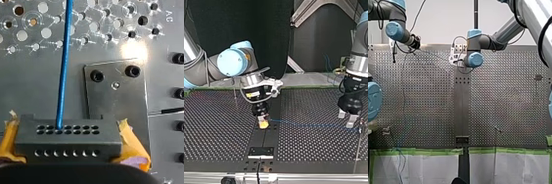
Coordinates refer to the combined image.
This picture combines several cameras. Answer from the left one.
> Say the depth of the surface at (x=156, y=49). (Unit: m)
around 0.256 metres
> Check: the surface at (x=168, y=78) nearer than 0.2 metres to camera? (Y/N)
N
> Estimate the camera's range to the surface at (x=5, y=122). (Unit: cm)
around 24.3 centimetres
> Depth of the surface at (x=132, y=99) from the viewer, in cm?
around 25.3 centimetres
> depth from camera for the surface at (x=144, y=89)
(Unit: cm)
around 25.3 centimetres
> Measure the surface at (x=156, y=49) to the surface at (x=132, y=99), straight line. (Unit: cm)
around 4.7 centimetres
